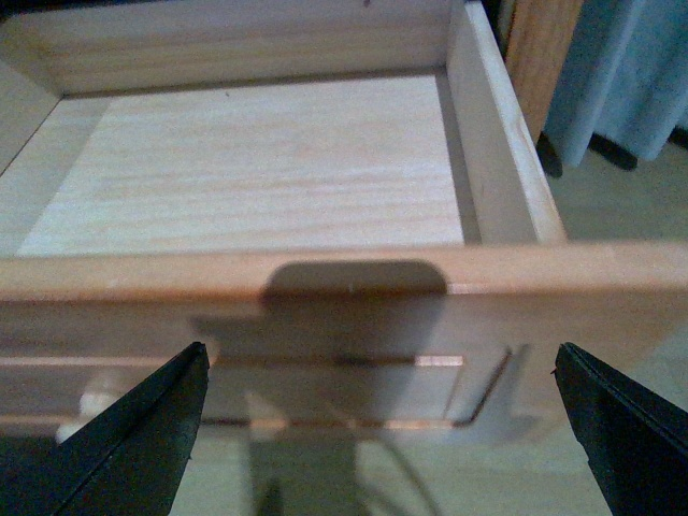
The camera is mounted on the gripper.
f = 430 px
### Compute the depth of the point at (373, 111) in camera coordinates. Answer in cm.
32.6

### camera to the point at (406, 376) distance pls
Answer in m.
0.145

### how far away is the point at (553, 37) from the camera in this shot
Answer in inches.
10.1

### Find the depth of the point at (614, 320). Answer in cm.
11.1

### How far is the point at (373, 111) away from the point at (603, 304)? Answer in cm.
25.8

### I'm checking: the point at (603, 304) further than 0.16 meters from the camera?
No.

